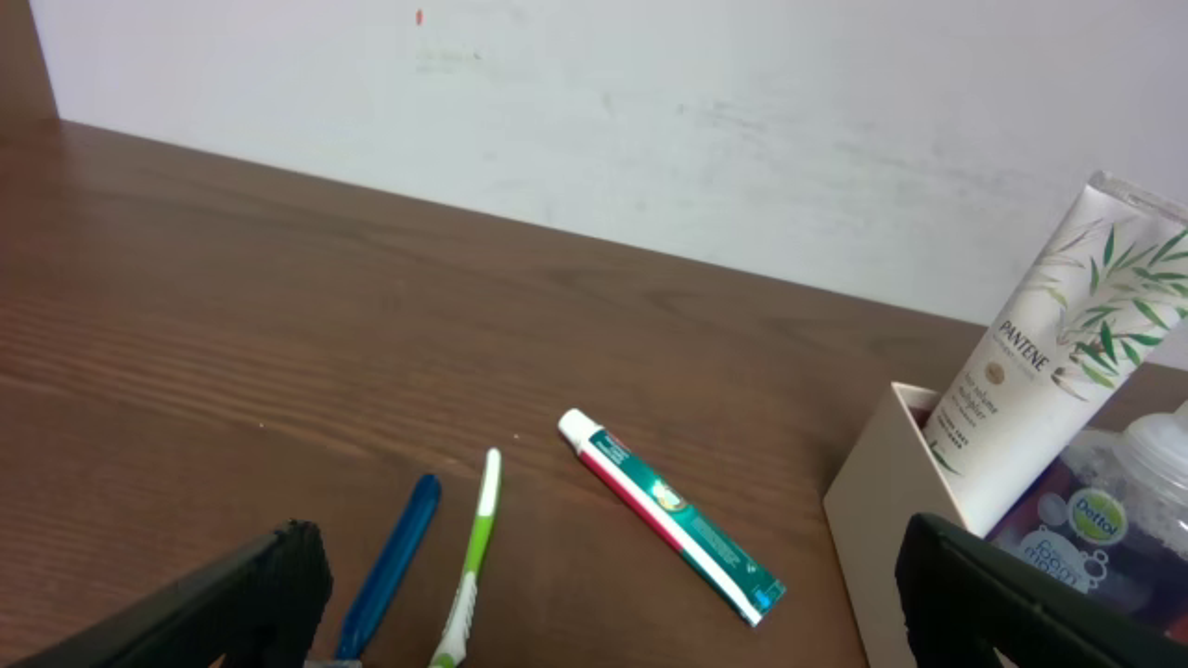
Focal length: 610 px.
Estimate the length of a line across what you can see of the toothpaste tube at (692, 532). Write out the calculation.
Real size ≈ 14.5 cm
Edge pixels: (568, 411), (770, 608)
Apparent size = √((770 − 568)² + (608 − 411)²) = 282 px
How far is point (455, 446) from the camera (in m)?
0.335
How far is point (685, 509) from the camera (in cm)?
30.8
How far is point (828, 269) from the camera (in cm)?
61.4
